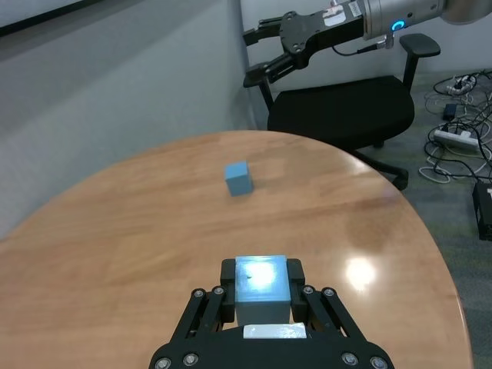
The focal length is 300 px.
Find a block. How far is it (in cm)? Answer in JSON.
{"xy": [236, 173], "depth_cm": 38.2}
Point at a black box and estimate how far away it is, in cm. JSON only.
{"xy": [482, 191], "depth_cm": 113.1}
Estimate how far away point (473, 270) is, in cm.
99.4
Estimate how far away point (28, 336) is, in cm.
30.9
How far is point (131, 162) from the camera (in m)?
0.547
